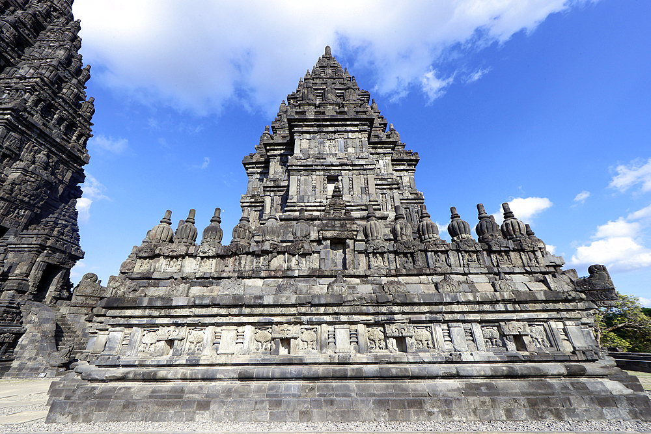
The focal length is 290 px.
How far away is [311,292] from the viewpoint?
873cm

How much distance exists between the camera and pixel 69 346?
1866 centimetres

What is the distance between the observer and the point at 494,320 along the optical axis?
818 centimetres

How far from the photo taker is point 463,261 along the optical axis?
9391 millimetres

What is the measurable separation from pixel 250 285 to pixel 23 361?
62.4ft

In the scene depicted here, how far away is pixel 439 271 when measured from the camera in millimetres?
9148

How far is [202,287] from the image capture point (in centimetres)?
898

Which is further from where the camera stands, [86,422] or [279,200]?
[279,200]

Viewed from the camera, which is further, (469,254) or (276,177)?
(276,177)

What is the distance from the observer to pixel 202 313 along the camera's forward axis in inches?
326

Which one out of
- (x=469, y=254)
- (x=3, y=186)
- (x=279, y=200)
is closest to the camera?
(x=469, y=254)

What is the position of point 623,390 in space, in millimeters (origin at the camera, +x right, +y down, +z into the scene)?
(7287, 4228, 7027)

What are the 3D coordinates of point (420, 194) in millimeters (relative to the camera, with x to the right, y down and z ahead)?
(6720, -1605, 20281)

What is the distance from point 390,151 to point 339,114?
490cm

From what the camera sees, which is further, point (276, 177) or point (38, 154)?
point (38, 154)

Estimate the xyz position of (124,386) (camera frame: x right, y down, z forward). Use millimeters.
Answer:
(-5209, 4407, 7465)

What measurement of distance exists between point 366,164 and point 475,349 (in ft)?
38.3

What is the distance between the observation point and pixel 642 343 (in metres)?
20.4

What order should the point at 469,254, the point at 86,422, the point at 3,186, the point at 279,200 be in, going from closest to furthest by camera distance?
1. the point at 86,422
2. the point at 469,254
3. the point at 279,200
4. the point at 3,186

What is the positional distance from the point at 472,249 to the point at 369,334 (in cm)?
444

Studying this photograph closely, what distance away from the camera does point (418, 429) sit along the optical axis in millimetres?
6355

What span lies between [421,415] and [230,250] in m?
7.07

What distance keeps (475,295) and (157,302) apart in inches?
364
